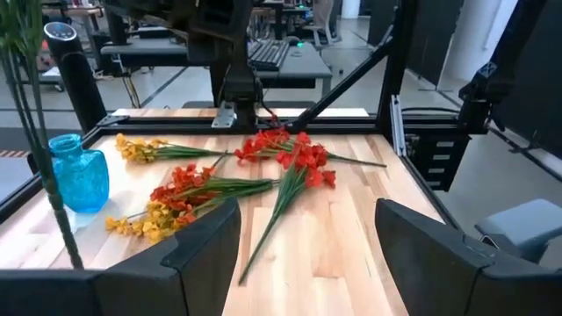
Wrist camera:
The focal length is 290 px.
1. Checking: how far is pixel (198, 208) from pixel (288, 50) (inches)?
41.7
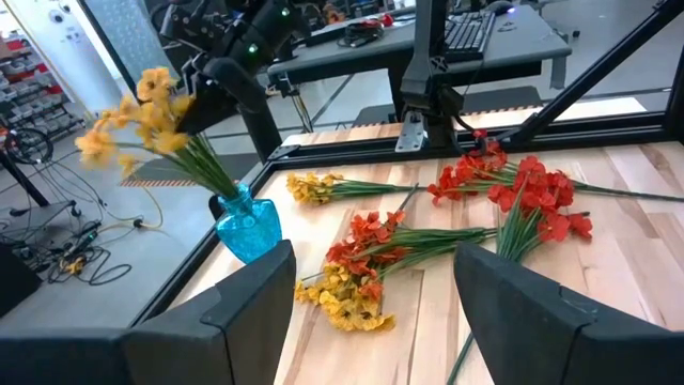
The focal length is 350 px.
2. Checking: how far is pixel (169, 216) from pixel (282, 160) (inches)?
84.0
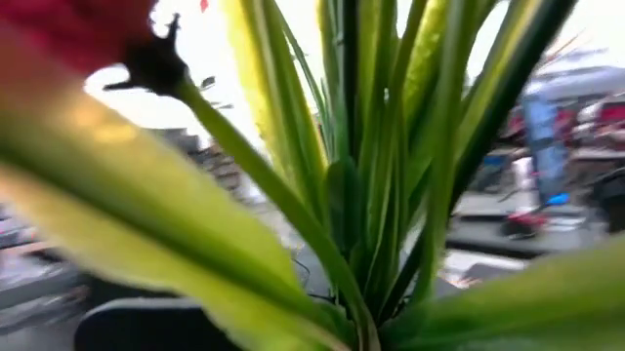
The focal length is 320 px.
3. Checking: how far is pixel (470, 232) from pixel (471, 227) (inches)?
1.7
